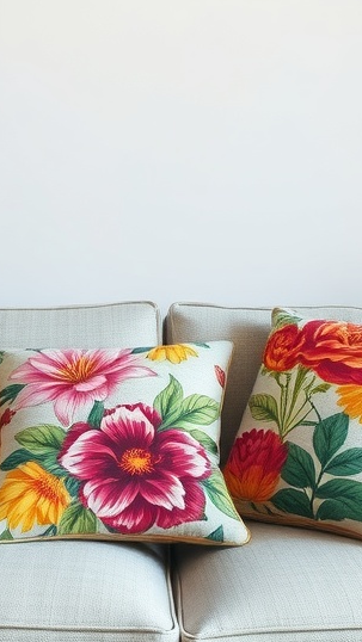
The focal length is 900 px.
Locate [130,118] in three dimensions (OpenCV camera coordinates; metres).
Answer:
(-0.13, -0.51, 2.30)

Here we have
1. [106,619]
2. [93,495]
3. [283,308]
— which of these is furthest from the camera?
[283,308]

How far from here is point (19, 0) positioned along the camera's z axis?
2.27 meters

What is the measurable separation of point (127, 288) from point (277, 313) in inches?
20.3

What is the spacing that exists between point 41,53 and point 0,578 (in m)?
1.38

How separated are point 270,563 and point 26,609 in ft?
1.39

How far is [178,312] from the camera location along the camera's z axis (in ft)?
6.66

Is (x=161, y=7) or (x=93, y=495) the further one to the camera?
(x=161, y=7)

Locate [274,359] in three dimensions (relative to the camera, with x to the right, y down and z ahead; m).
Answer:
(0.19, 0.08, 1.85)

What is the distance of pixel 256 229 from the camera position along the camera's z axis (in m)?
2.33

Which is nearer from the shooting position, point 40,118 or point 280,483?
point 280,483

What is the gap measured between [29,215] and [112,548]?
1.01 metres

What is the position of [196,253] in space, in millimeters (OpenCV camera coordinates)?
(39, -171, 2330)

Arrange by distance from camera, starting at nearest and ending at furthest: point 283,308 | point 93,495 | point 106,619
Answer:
point 106,619, point 93,495, point 283,308

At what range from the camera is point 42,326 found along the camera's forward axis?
6.56 ft

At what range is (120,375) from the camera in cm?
174

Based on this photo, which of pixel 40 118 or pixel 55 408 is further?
pixel 40 118

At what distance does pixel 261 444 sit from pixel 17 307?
2.68ft

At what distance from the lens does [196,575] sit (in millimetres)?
1549

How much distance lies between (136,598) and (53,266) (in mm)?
1111

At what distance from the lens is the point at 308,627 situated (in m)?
1.36

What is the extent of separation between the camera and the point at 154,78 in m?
2.29

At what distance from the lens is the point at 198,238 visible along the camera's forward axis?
2.33m
